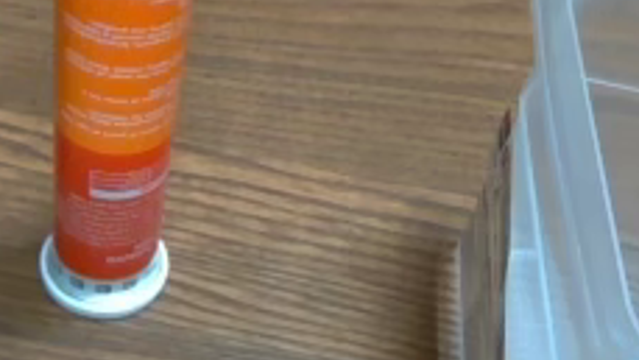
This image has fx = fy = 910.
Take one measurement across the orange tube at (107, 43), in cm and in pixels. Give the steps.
Physical span ~ 2.5 cm
Edges: (58, 42), (186, 46)
Apparent span = sqrt((186 - 58)**2 + (46 - 42)**2) = 128 px
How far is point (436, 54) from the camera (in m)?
0.353
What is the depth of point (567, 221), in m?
0.169
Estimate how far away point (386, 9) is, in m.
0.363
